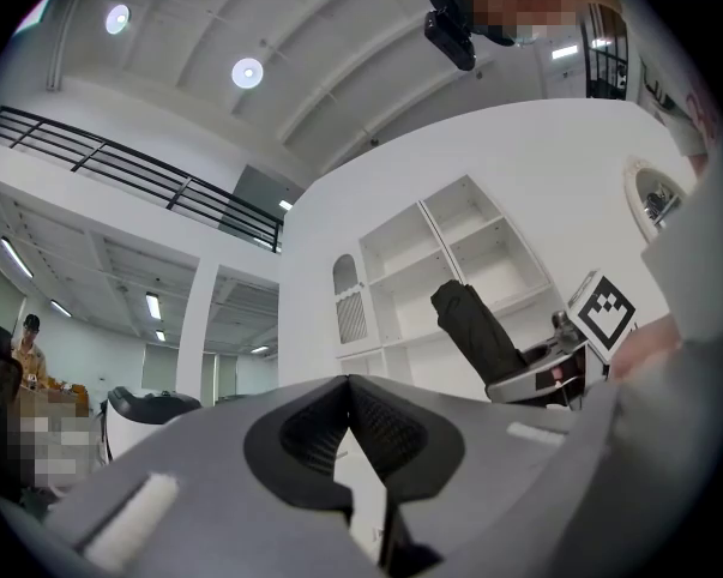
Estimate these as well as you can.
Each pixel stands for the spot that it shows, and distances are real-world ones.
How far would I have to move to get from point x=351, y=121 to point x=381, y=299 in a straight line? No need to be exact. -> roughly 5.2 meters
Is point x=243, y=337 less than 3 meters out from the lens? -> no
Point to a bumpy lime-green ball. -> There isn't a bumpy lime-green ball in this view.
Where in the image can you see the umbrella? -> x=479, y=329
